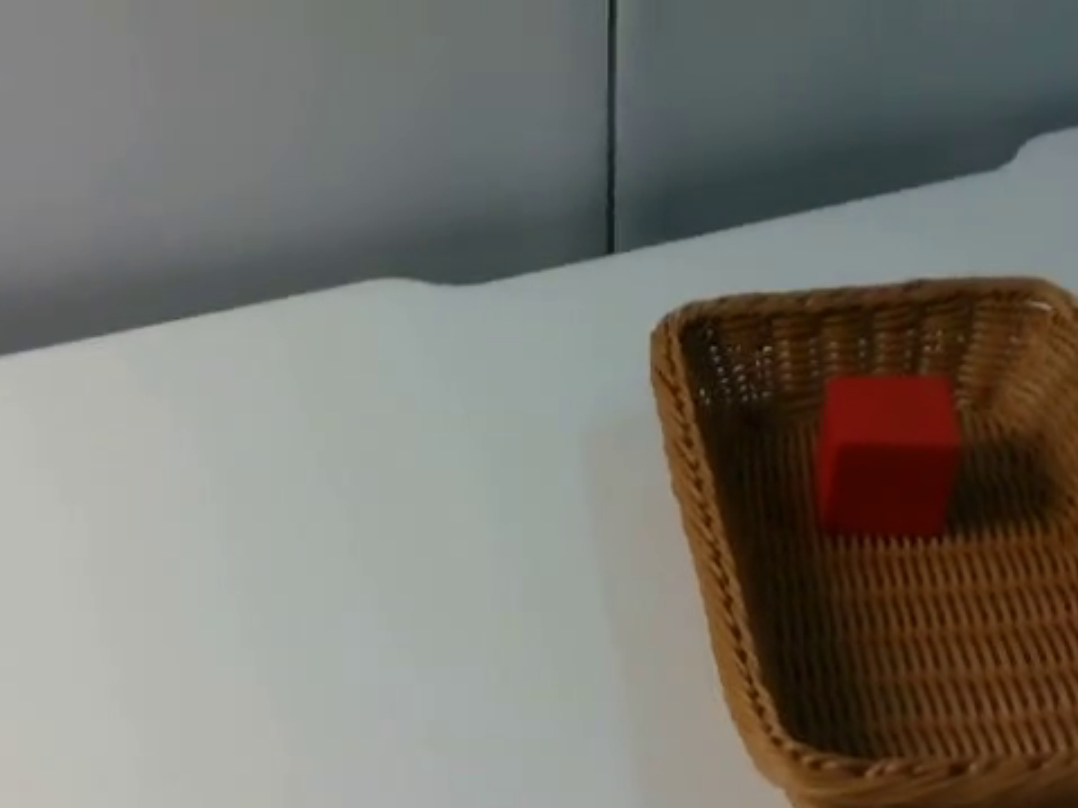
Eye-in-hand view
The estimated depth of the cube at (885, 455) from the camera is 58 centimetres.
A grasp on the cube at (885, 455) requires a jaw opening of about 6 centimetres.
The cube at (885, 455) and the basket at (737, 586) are 11 centimetres apart.
